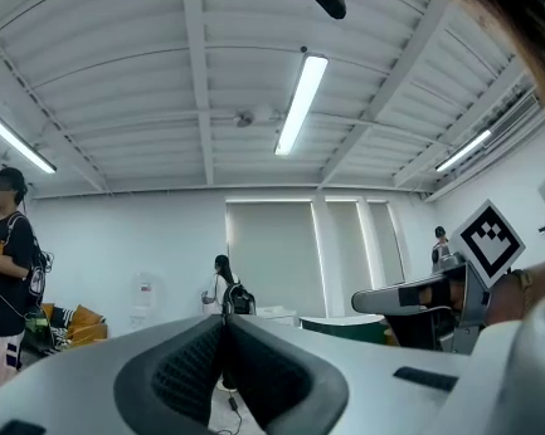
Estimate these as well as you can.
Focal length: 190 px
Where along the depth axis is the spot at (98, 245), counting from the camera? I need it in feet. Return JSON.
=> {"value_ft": 8.0}
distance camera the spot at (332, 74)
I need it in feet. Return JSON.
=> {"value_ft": 6.0}
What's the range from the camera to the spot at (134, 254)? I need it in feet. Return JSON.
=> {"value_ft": 8.5}
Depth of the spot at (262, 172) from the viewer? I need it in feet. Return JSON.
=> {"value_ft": 11.2}
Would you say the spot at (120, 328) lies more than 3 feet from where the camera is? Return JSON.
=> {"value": true}
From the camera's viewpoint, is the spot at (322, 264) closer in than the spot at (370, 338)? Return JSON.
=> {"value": false}
